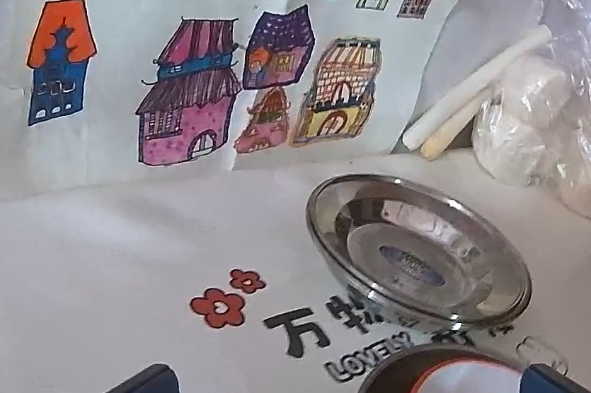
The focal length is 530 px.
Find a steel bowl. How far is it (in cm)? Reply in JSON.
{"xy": [423, 260], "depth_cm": 39.0}
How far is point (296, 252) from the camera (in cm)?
36.2
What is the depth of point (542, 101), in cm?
52.5
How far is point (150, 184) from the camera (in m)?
0.368
